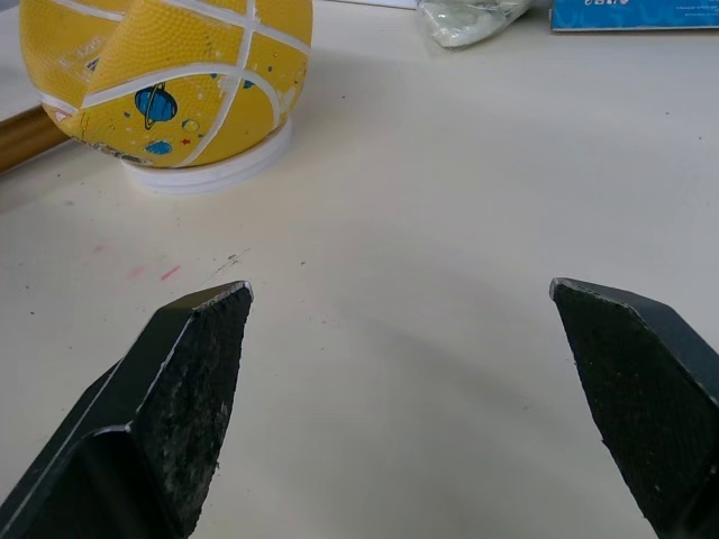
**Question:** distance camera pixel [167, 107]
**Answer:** 20.5 centimeters

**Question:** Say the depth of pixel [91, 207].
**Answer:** 26.1 centimeters

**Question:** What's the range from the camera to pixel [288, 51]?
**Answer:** 22.2 centimeters

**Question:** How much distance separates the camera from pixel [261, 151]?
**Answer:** 26.8 centimeters

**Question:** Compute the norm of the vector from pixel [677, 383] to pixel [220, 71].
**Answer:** 20.8 centimeters

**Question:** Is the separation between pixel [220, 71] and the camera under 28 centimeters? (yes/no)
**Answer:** yes

